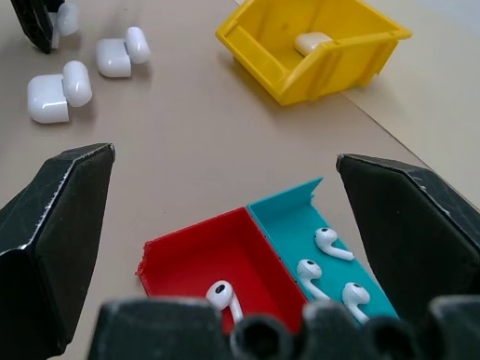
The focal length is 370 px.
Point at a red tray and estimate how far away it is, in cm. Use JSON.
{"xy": [226, 247], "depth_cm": 24.6}
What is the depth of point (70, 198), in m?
0.069
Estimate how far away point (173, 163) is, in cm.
29.6
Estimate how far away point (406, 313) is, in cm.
7.2
